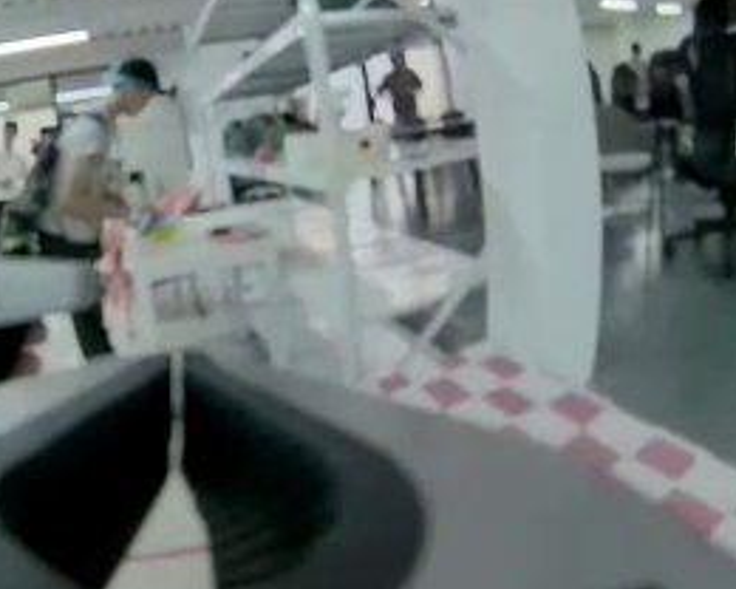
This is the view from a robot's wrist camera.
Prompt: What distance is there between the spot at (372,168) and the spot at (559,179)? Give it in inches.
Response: Straight-line distance, the spot at (372,168) to the spot at (559,179): 19.2 inches.

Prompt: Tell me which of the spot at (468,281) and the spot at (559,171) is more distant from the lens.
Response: Between the spot at (468,281) and the spot at (559,171), the one lying at greater depth is the spot at (468,281).

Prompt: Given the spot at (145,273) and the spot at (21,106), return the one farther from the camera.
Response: Looking at the spot at (145,273) and the spot at (21,106), the one further back is the spot at (21,106).

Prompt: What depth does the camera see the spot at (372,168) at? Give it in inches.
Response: In this image, the depth of the spot at (372,168) is roughly 44.4 inches.

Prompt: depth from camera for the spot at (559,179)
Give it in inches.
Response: The spot at (559,179) sits 45.1 inches from the camera.

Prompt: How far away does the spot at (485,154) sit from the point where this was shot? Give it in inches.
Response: The distance between the lens and the spot at (485,154) is 47.1 inches.

